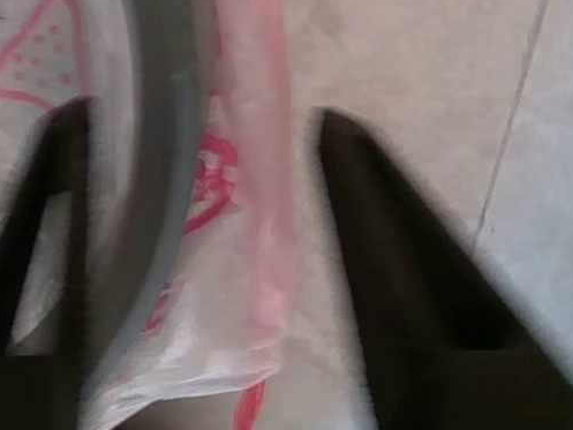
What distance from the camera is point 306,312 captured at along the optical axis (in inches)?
22.57

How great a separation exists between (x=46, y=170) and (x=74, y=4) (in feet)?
0.180

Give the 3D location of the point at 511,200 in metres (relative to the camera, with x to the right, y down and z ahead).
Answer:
(0.140, -0.011, 0.514)

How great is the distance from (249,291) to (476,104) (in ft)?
1.082

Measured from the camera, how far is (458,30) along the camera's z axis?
0.437 m

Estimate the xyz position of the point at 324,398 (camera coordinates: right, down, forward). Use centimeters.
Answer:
(2.6, 14.4, 61.5)

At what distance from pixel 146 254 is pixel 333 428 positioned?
1.699ft

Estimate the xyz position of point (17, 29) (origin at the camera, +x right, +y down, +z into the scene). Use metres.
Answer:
(-0.065, -0.045, 0.172)

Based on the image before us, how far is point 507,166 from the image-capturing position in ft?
1.632

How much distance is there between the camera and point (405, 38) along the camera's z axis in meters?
0.435

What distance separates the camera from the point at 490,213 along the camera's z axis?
1.704 feet

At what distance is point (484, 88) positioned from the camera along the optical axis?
461 mm

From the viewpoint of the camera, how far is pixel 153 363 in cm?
17.1

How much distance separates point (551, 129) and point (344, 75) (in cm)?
13.4

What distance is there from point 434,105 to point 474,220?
9.7 centimetres

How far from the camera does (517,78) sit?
460 millimetres

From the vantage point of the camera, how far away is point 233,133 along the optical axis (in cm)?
15.8
